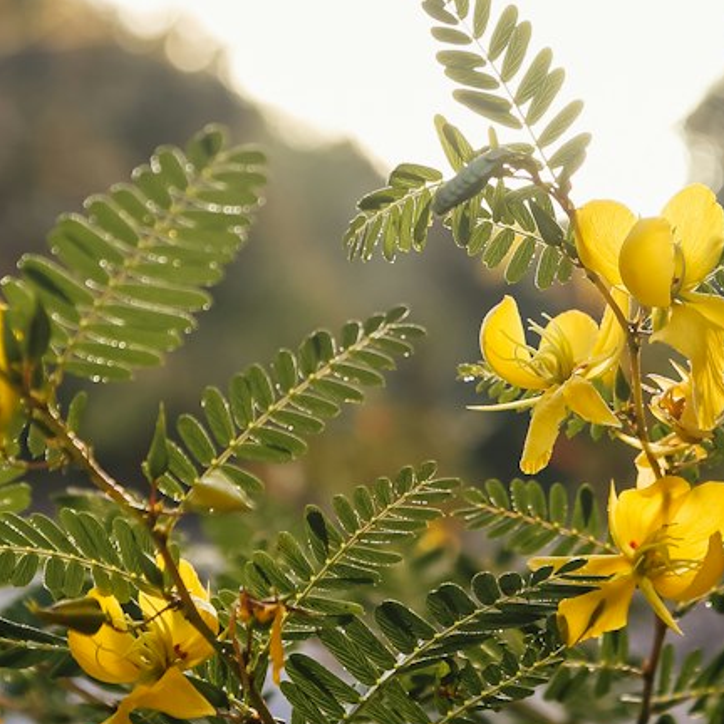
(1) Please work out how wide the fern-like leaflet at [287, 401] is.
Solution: 1.2 cm
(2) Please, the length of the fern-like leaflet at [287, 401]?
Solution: 4.2 cm
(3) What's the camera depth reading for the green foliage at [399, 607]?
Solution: 30.8 cm
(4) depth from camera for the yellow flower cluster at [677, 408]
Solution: 30.9 cm
